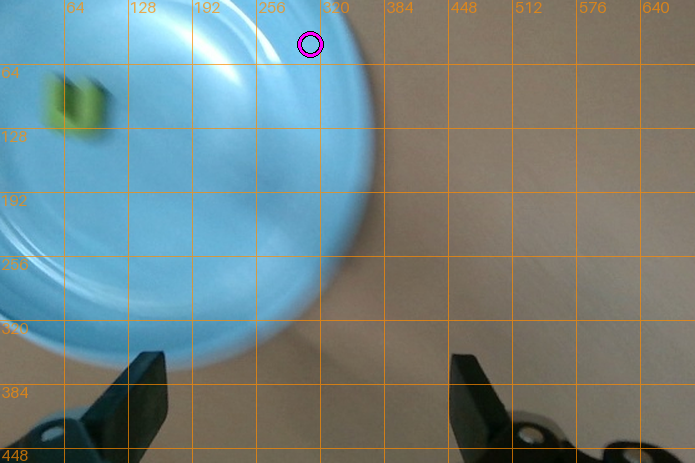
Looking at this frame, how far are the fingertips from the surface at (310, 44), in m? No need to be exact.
Around 0.13 meters
